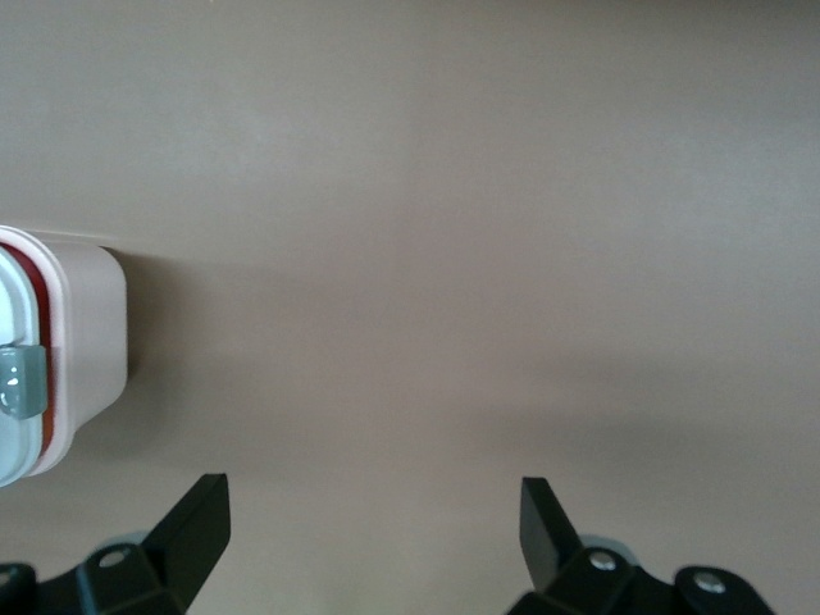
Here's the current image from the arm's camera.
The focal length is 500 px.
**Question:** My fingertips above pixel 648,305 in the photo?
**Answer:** No.

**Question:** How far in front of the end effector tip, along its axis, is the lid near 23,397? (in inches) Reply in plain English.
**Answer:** Only counting the approach direction, the lid near 23,397 is forward of the fingertip plane by 9.9 inches.

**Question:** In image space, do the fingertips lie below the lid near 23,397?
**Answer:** Yes.

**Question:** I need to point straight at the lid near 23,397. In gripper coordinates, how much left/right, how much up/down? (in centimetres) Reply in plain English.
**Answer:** To line the gripper up with the lid near 23,397 in its own frame, it should move 31.6 centimetres left and 4.4 centimetres down.

